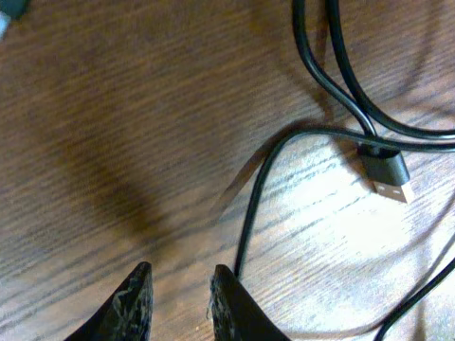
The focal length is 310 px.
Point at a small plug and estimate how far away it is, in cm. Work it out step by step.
Position in the image: (383, 161)
Edge pixels: (371, 179), (405, 165)
Size in the image = sqrt((405 - 371)^2 + (179 - 165)^2) = 37 px
Real size: about 1.4 cm
Distance from the camera = focal length * real size / size in the image = 310 * 1.4 / 37 = 11.7 cm
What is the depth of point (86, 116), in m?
0.087
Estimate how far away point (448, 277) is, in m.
0.166
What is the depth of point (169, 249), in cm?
10.6
